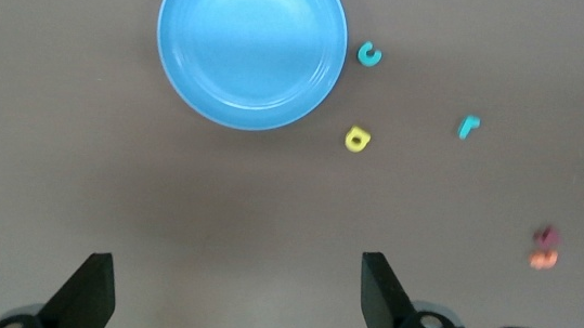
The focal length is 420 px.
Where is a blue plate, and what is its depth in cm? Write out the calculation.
Pixel: (250, 33)
Edge pixels: (157, 35), (347, 35)
Apparent size = 347 - 157 = 190 px
Physical size ~ 20.0 cm
Distance from the camera = focal length * physical size / apparent size = 420 * 20.0 / 190 = 44.2 cm
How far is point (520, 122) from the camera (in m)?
0.47
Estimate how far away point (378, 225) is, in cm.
52.6
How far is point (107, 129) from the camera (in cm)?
50.5
